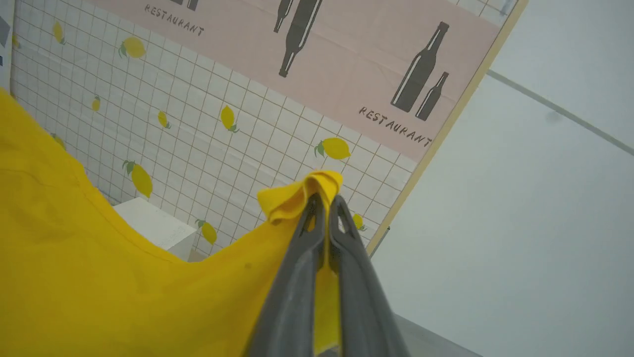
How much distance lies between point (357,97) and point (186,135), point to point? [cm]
roughly 45.7 cm
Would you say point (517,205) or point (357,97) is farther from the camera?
point (517,205)
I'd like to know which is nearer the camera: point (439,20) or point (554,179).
point (439,20)
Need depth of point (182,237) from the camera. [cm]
roughly 68.0 cm
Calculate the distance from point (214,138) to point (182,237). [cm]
roughly 29.3 cm
